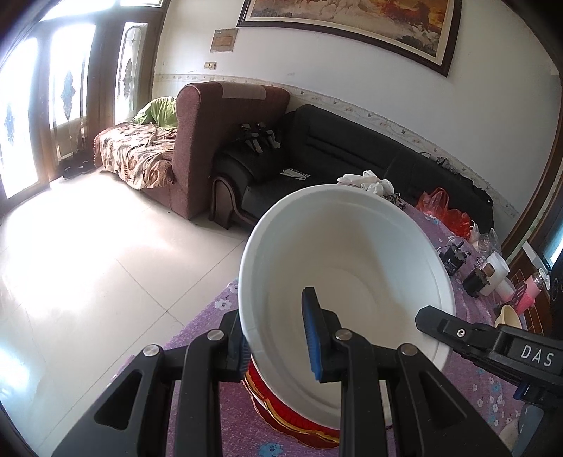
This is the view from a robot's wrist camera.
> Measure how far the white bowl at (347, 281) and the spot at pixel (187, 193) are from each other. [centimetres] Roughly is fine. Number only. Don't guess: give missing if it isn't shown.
130
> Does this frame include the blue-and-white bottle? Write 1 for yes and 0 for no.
0
